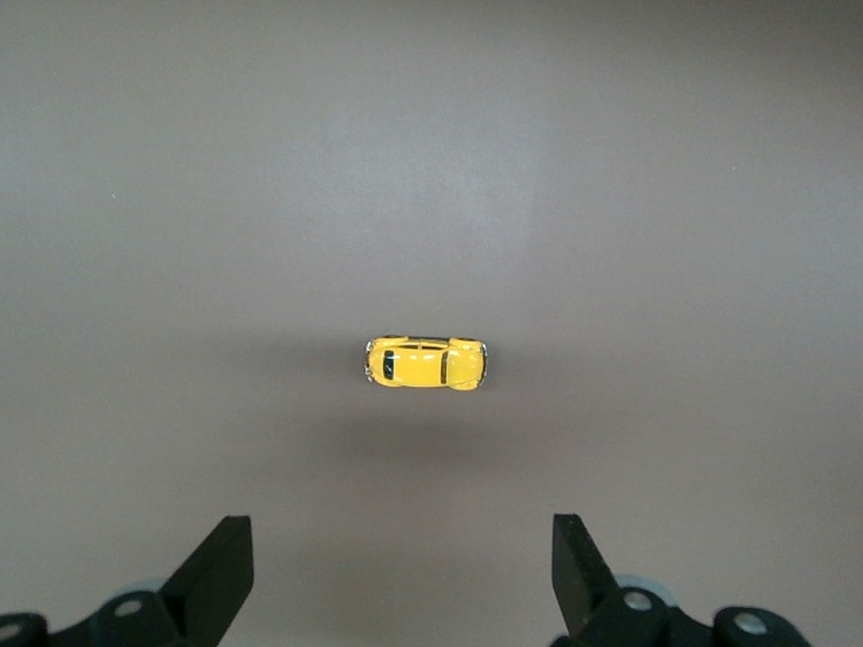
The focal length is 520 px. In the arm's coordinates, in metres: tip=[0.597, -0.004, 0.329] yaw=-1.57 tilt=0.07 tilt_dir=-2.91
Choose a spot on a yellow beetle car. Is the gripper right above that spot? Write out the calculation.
Yellow beetle car: at (426, 363)
Going straight down, the gripper lands at: (418, 350)
Offset right in the image ≈ 0.007 m
Offset up in the image ≈ -0.010 m
Image right, in the arm's axes = (cos(yaw), sin(yaw)) = (cos(-1.57), sin(-1.57)) = (0.001, -1.000)
Image up, in the arm's axes = (-sin(yaw), cos(yaw)) = (1.000, 0.001)
Move = offset right × image right + offset up × image up = 0.007 × (0.001, -1.000) + (-0.010) × (1.000, 0.001) = (-0.010, -0.007) m
New position = tip + move = (0.597, -0.004) + (-0.010, -0.007) = (0.587, -0.011) m
Distance to move = √((-0.010)² + (-0.007)²) = 0.012 m
Lined up (within 0.02 m)? 0.012 < 0.02, so yes
